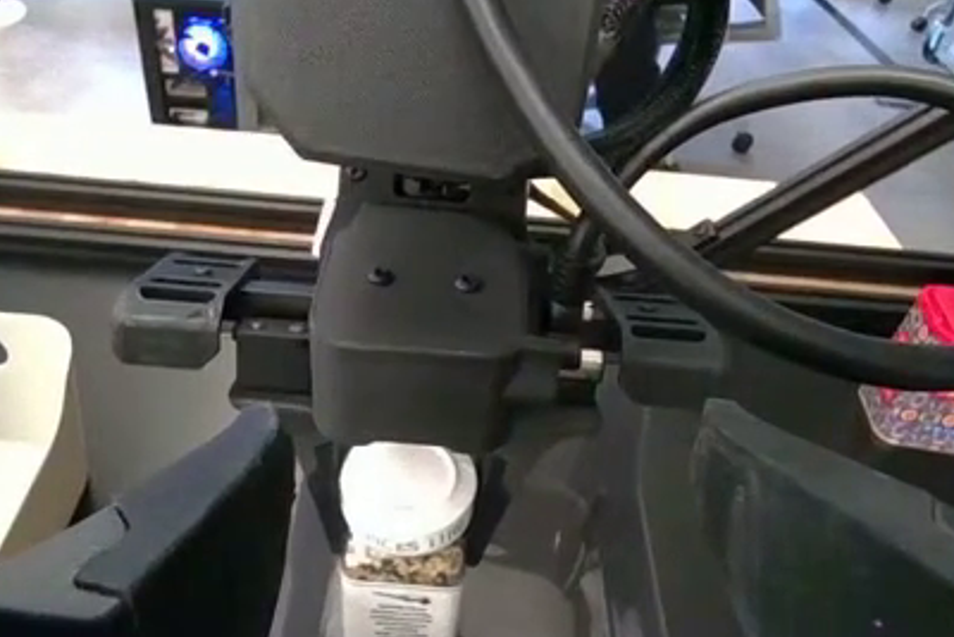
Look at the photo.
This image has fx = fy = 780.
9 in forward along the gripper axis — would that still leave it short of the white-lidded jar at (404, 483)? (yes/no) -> No
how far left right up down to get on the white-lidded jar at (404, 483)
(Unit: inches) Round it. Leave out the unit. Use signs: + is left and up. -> [+1, -3]
